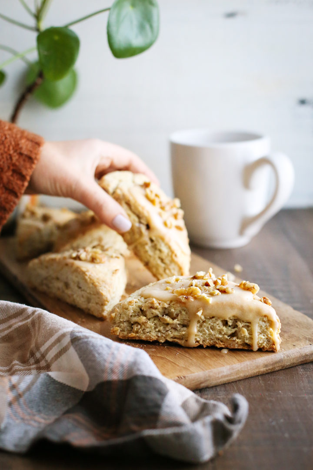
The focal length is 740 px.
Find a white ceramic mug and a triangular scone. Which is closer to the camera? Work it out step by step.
White ceramic mug: pixel (228, 184), depth ≈ 62.0 cm
Triangular scone: pixel (199, 313), depth ≈ 45.1 cm
Compare the depths: 45.1 < 62.0
Answer: triangular scone
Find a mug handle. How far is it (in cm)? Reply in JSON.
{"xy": [278, 194], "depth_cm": 61.1}
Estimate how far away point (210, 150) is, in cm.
61.0
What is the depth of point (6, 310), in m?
0.477
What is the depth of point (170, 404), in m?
0.392
